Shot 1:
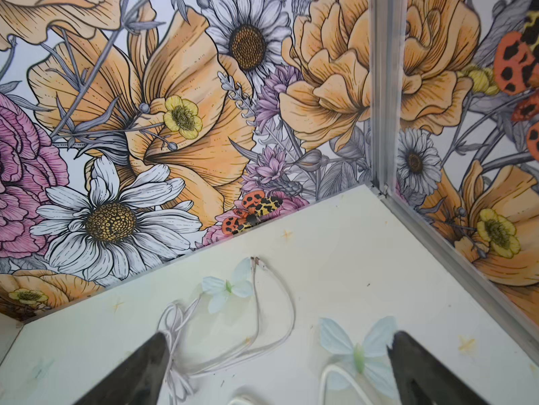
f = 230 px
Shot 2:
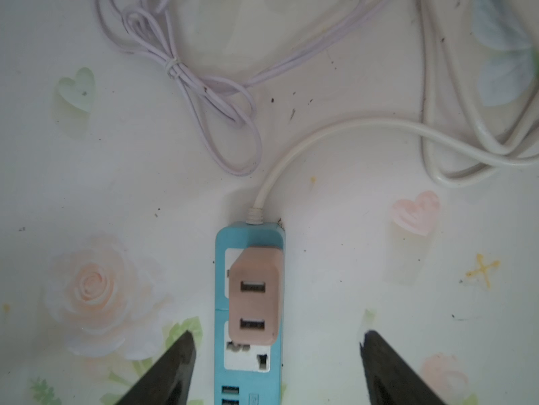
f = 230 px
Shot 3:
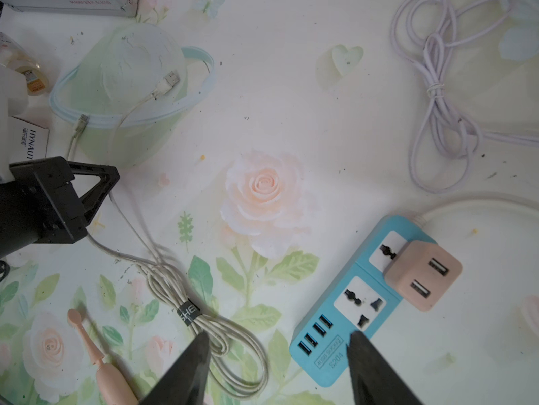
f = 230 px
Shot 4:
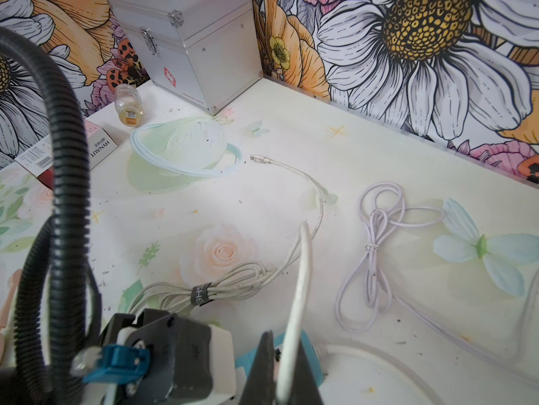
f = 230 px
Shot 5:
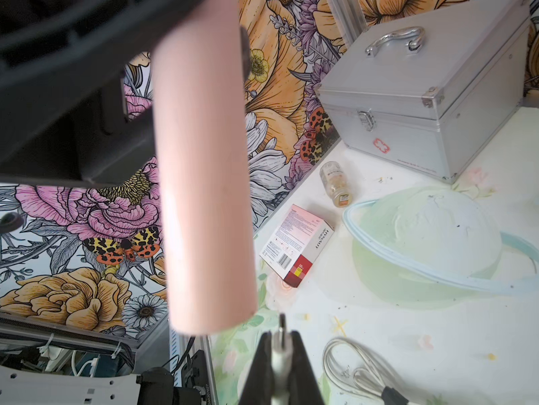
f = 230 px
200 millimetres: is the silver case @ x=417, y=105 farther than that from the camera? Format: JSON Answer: {"answer": true}
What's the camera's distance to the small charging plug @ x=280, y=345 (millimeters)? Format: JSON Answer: {"answer_mm": 80}
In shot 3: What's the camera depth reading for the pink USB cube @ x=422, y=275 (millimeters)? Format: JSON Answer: {"answer_mm": 149}
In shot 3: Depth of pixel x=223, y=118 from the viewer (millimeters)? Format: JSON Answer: {"answer_mm": 289}
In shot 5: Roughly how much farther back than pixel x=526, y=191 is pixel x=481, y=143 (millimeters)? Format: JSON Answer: {"answer_mm": 54}
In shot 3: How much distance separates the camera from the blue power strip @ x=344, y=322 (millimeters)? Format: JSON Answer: {"answer_mm": 200}
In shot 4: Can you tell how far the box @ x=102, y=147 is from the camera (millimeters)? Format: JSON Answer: {"answer_mm": 462}
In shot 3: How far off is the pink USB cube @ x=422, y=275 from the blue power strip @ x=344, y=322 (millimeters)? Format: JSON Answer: {"answer_mm": 84}
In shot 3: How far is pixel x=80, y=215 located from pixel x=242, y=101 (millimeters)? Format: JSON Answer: {"answer_mm": 200}
